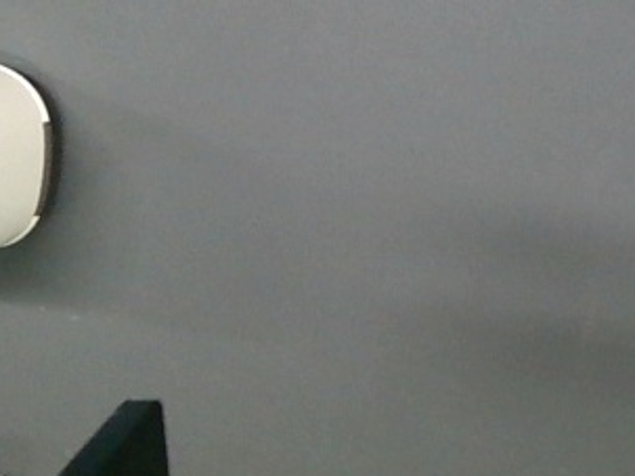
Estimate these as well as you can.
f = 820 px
[request] Report the depth value at the spot at pixel 309,466. Answer in inches. Roughly is fine.
[reply] 26
[request] Report the depth value at the spot at pixel 631,51. Answer in inches. Roughly is fine.
[reply] 20
[request] Report the depth value at the spot at pixel 357,317. Answer in inches. Roughly is fine.
[reply] 24
[request] Report the depth value at the spot at pixel 283,168. Answer in inches. Roughly is fine.
[reply] 23
[request] Report the depth value at the spot at pixel 158,212. Answer in inches. Roughly is fine.
[reply] 24
[request] Report the depth value at the spot at pixel 267,181. Answer in inches. Roughly is fine.
[reply] 24
[request] In the actual world, the spot at pixel 357,317 is how far from the spot at pixel 309,466, in inches? Roughly is fine.
[reply] 5
[request] How long would a straight line from the spot at pixel 158,212 to the spot at pixel 319,439 be, in inches? Roughly is fine.
[reply] 8
